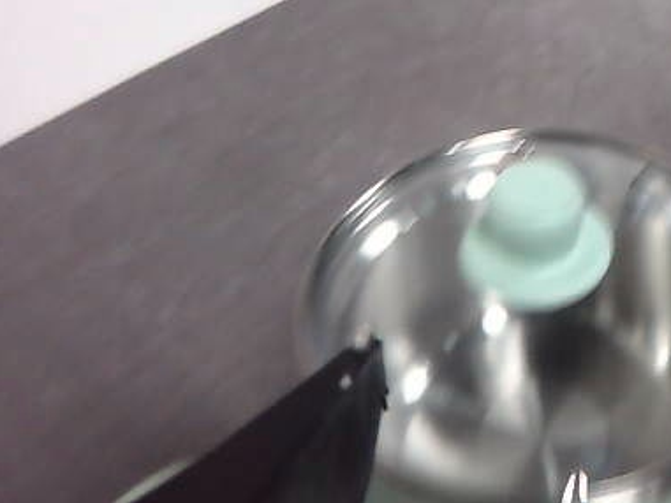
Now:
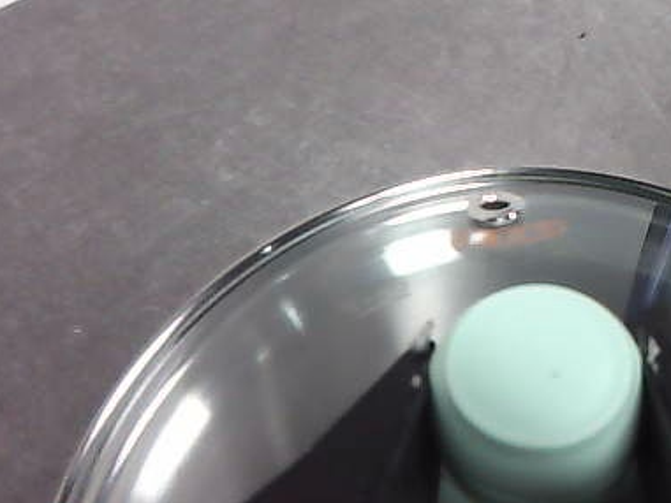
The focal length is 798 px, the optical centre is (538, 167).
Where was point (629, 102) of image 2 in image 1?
[623, 119]
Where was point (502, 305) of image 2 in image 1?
[516, 172]
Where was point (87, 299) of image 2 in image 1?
[241, 262]
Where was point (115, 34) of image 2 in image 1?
[238, 84]
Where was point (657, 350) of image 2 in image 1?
on the gripper
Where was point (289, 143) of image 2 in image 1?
[372, 156]
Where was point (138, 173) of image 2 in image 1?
[266, 179]
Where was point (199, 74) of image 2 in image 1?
[303, 110]
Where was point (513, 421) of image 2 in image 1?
[524, 208]
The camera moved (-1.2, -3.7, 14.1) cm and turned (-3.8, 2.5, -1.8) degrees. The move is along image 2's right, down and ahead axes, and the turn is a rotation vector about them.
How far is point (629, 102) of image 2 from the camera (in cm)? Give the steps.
Same point in image 1: (623, 119)
Lens distortion: small
With the camera's turn undone = (623, 119) rotated by (3.8, -2.5, 1.8) degrees = (591, 68)
Shift in x = 591 − 629 = -38 px
Pixels from centre = 591 − 538 = 53 px
Depth = (focal length × move right − pixels from centre × move ahead) / shift = (798 × (-1.2) − 53 × 14.1) / (-38) = (-957.6 − 747.3) / (-38) = -1704.9 / (-38) = 44.9 cm
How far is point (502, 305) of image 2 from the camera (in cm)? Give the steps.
Same point in image 1: (516, 172)
Lens distortion: small
With the camera's turn undone = (516, 172) rotated by (3.8, -2.5, 1.8) degrees = (482, 118)
Shift in y = 118 − 305 = -187 px
Pixels from centre = 118 − 167 = -49 px
Depth = (focal length × move down − pixels from centre × move ahead) / shift = (798 × (-3.7) − (-49) × 14.1) / (-187) = (-2952.6 − (-690.9)) / (-187) = -2261.7 / (-187) = 12.1 cm
